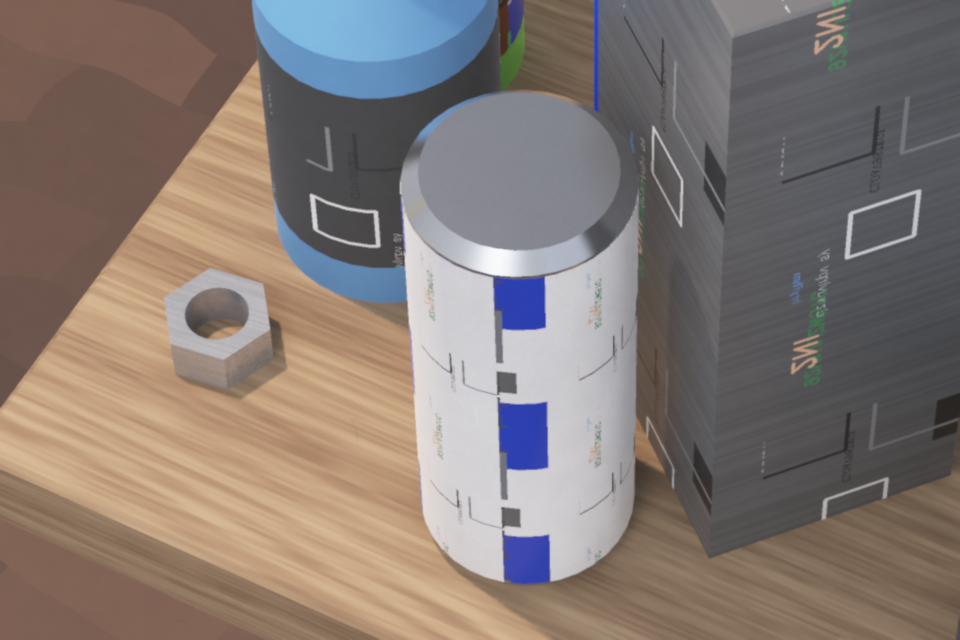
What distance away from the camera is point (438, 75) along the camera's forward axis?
0.913m

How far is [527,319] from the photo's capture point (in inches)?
32.83

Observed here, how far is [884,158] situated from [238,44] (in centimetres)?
117.8

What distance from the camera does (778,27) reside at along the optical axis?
0.774 metres

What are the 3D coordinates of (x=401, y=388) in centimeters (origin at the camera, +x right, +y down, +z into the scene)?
(-2.0, 1.8, 96.4)

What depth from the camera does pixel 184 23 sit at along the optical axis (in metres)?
1.987

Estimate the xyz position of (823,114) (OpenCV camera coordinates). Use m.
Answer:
(0.073, -0.044, 0.803)

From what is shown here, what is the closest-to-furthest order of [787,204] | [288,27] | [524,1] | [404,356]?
[787,204]
[288,27]
[404,356]
[524,1]

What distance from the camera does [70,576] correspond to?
5.851 feet

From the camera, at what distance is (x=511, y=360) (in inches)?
33.33

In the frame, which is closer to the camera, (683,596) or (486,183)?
(486,183)

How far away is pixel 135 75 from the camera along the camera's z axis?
1.967 m

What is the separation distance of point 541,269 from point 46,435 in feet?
0.619

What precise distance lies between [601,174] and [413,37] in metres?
0.089

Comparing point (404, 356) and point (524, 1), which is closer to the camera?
point (404, 356)

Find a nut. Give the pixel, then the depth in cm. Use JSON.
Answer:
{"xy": [216, 304], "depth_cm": 97.3}

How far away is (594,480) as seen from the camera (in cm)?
89.5

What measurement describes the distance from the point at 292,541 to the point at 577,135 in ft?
0.503
